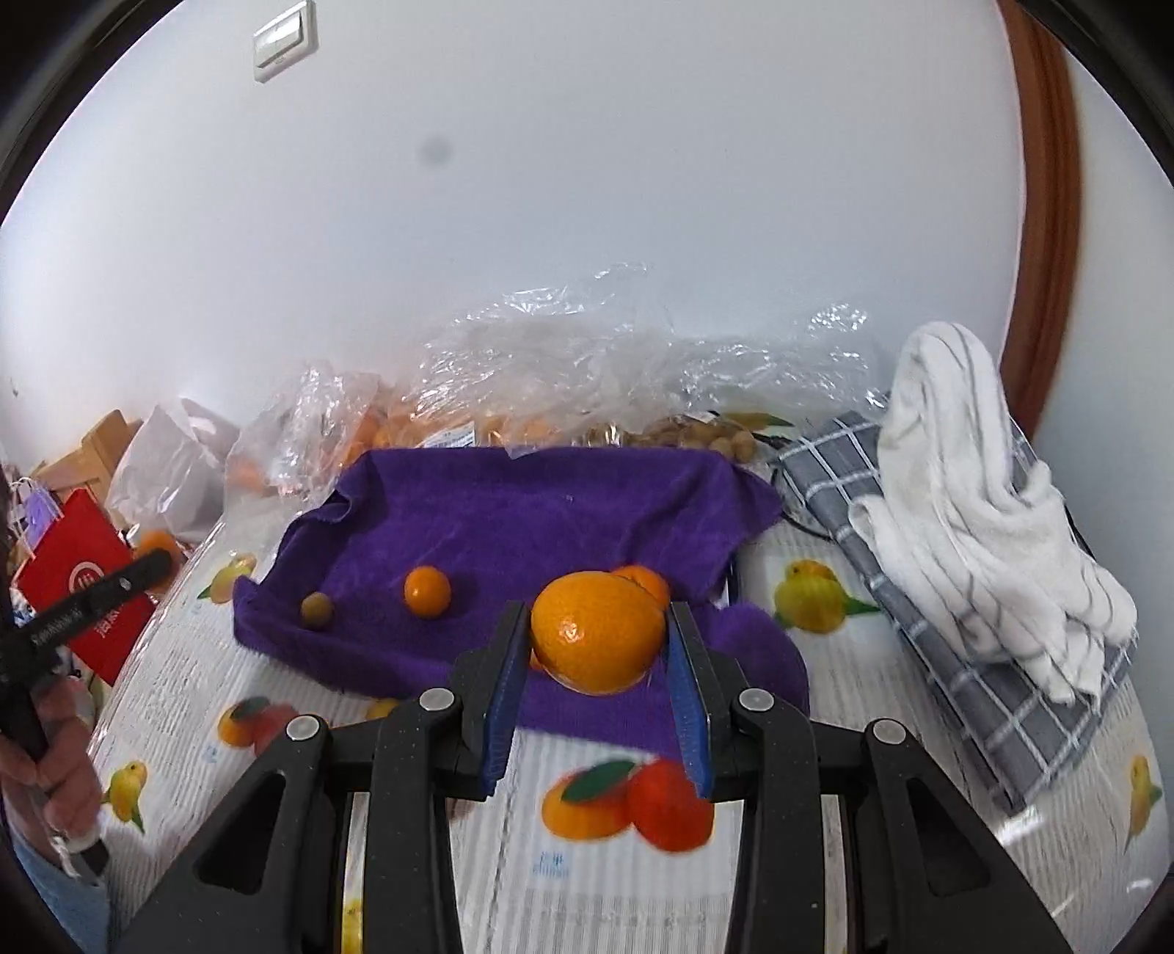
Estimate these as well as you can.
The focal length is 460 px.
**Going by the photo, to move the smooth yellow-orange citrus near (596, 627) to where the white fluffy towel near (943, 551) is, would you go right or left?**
right

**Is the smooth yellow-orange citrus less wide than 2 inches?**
Yes

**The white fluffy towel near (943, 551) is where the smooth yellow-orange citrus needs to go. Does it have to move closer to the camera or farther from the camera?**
farther

